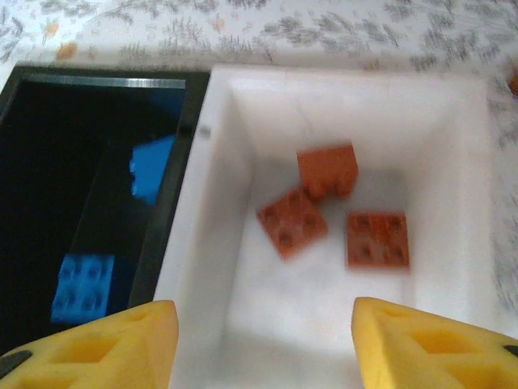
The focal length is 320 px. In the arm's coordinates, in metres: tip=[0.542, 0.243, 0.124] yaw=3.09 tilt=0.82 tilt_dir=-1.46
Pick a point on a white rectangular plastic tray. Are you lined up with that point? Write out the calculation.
White rectangular plastic tray: at (265, 322)
Going straight down, the gripper lands at: (293, 314)
Offset right in the picture ≈ -0.017 m
Offset up in the picture ≈ -0.004 m
Picture right, in the arm's axes = (cos(yaw), sin(yaw)) = (cos(3.09), sin(3.09)) = (-0.999, 0.052)
Picture up, in the arm's axes = (-sin(yaw), cos(yaw)) = (-0.052, -0.999)
Move = offset right × picture right + offset up × picture up = -0.017 × (-0.999, 0.052) + (-0.004) × (-0.052, -0.999) = (0.017, 0.003) m
Goal = tip + move = (0.542, 0.243) + (0.017, 0.003) = (0.559, 0.246) m
Length of the move = √(0.017² + 0.003²) = 0.017 m
Lined up (within 0.02 m)? 0.017 < 0.02, so yes
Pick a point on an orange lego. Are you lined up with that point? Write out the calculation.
Orange lego: at (292, 220)
Going straight down, the gripper lands at: (293, 314)
Offset right in the picture ≈ 0.004 m
Offset up in the picture ≈ 0.049 m
Picture right, in the arm's axes = (cos(yaw), sin(yaw)) = (cos(3.09), sin(3.09)) = (-0.999, 0.052)
Picture up, in the arm's axes = (-sin(yaw), cos(yaw)) = (-0.052, -0.999)
Move = offset right × picture right + offset up × picture up = 0.004 × (-0.999, 0.052) + 0.049 × (-0.052, -0.999) = (-0.007, -0.049) m
Goal = tip + move = (0.542, 0.243) + (-0.007, -0.049) = (0.535, 0.194) m
Length of the move = √((-0.007)² + (-0.049)²) = 0.049 m
Lined up (within 0.02 m)? 0.049 ≥ 0.02, so no
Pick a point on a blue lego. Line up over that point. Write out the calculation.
Blue lego: at (79, 303)
Going straight down, the gripper lands at: (293, 314)
Offset right in the picture ≈ -0.109 m
Offset up in the picture ≈ 0.006 m
Picture right, in the arm's axes = (cos(yaw), sin(yaw)) = (cos(3.09), sin(3.09)) = (-0.999, 0.052)
Picture up, in the arm's axes = (-sin(yaw), cos(yaw)) = (-0.052, -0.999)
Move = offset right × picture right + offset up × picture up = -0.109 × (-0.999, 0.052) + 0.006 × (-0.052, -0.999) = (0.109, -0.012) m
Goal = tip + move = (0.542, 0.243) + (0.109, -0.012) = (0.651, 0.231) m
Length of the move = √(0.109² + (-0.012)²) = 0.110 m
Lined up before the move (within 0.02 m)? 0.110 ≥ 0.02, so no
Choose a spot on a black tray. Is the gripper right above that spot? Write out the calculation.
Black tray: at (73, 123)
Going straight down, the gripper lands at: (293, 314)
Offset right in the picture ≈ -0.133 m
Offset up in the picture ≈ 0.117 m
Picture right, in the arm's axes = (cos(yaw), sin(yaw)) = (cos(3.09), sin(3.09)) = (-0.999, 0.052)
Picture up, in the arm's axes = (-sin(yaw), cos(yaw)) = (-0.052, -0.999)
Move = offset right × picture right + offset up × picture up = -0.133 × (-0.999, 0.052) + 0.117 × (-0.052, -0.999) = (0.127, -0.124) m
Goal = tip + move = (0.542, 0.243) + (0.127, -0.124) = (0.669, 0.119) m
Length of the move = √(0.127² + (-0.124)²) = 0.177 m
Lined up (within 0.02 m)? 0.177 ≥ 0.02, so no
